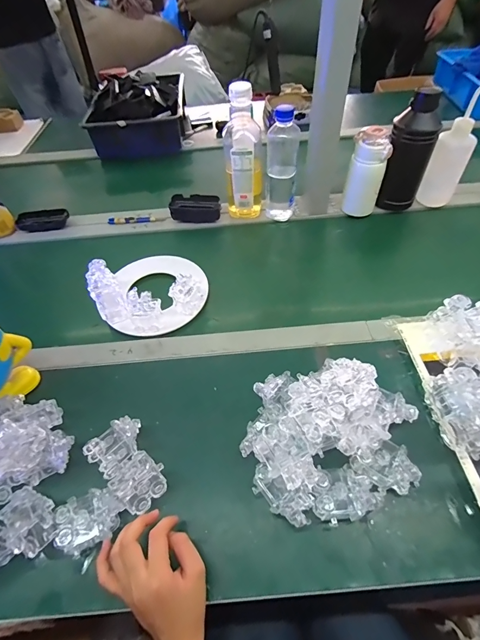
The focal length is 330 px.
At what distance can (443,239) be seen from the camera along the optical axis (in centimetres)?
76.5

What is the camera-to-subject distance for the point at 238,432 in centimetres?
45.0

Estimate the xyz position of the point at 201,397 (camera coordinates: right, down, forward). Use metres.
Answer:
(-0.055, 0.111, 0.478)

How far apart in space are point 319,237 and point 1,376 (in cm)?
62.6

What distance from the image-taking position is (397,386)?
472 mm

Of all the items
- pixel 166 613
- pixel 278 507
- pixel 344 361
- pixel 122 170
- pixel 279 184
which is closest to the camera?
pixel 166 613

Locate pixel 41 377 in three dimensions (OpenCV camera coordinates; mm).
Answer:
(-297, 87, 499)

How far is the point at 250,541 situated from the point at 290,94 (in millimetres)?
1219

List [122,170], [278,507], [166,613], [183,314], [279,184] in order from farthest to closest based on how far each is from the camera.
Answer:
[122,170] > [279,184] > [183,314] > [278,507] > [166,613]

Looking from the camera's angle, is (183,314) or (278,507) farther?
(183,314)

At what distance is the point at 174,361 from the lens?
0.512 metres

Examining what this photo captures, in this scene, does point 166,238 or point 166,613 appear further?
point 166,238

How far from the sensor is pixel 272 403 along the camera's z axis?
433mm

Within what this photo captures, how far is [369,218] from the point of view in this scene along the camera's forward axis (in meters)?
0.745

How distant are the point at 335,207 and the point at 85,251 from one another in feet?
1.864

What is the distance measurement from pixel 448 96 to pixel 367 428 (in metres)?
1.254

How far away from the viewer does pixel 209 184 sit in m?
1.051

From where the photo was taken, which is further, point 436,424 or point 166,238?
point 166,238

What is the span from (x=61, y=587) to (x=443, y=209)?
908 millimetres

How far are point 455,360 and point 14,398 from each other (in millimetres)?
608

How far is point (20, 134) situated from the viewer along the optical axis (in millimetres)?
1060

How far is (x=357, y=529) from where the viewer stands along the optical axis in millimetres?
376

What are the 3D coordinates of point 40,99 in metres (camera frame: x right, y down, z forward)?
(-1.146, -1.264, 1.912)
